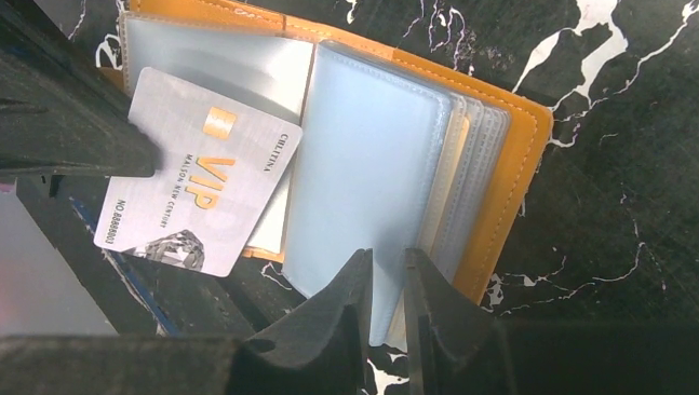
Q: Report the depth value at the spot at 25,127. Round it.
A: 15 cm, roughly.
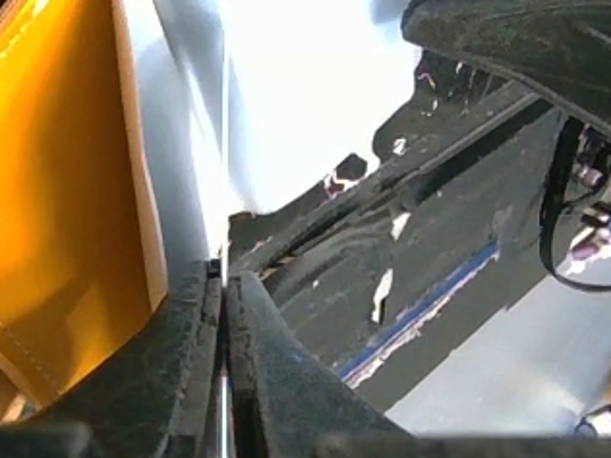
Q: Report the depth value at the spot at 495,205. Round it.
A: 38 cm, roughly.
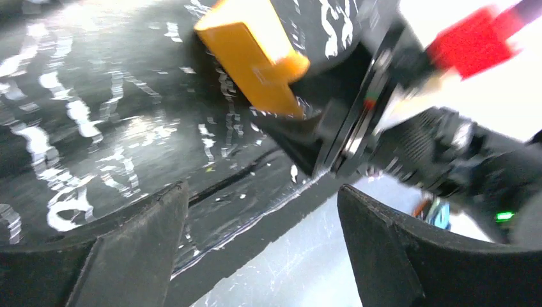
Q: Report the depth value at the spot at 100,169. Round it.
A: 23 cm, roughly.
